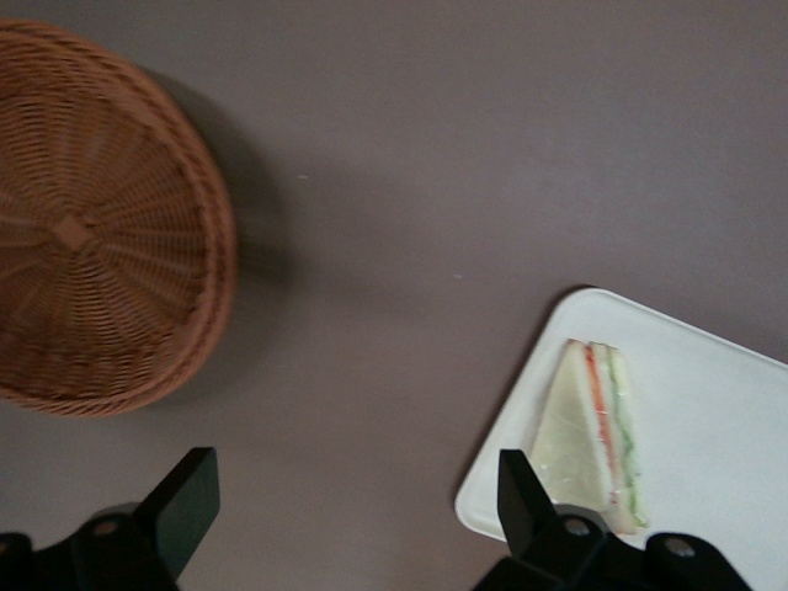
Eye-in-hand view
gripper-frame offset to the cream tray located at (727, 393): 307 mm to the right, 71 mm down, 248 mm forward
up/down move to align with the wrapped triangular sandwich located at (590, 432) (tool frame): 97 mm down
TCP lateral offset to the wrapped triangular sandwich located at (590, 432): 177 mm to the right
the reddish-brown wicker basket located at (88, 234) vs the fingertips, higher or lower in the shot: higher
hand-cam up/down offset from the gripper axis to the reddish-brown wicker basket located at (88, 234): 69 mm up
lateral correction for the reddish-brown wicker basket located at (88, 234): 241 mm to the left
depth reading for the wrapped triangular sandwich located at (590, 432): 403 mm
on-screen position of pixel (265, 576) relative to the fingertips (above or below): below
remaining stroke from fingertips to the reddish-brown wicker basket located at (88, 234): 243 mm
